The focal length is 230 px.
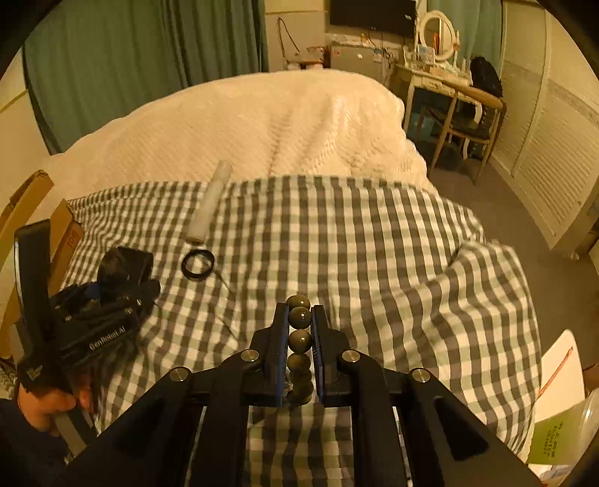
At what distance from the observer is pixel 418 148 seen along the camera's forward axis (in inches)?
63.89

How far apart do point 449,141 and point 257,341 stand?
2469 mm

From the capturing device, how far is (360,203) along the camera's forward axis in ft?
0.77

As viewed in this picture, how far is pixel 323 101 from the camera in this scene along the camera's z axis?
1.154 feet

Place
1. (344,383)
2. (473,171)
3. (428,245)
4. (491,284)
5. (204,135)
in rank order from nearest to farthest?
(344,383)
(491,284)
(428,245)
(204,135)
(473,171)

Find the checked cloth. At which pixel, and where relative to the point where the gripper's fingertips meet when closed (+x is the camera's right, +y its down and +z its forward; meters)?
(374,262), offset (0.068, -0.025, 0.077)

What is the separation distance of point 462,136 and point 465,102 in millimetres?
644

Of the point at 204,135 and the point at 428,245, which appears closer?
the point at 428,245

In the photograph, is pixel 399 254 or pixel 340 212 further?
pixel 340 212

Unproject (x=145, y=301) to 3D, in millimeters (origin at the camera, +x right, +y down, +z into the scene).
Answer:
(-132, 44, 163)

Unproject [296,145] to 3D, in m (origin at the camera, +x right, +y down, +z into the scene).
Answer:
(-0.005, -0.150, 0.308)

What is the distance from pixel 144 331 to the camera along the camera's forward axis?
171 mm

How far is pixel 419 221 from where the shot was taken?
21.5cm

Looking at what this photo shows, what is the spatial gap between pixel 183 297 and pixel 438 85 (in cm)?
198.1

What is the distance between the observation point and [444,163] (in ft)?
4.99

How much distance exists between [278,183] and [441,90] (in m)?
1.83

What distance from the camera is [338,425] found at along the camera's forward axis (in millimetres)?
105

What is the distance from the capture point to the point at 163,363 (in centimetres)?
15.3
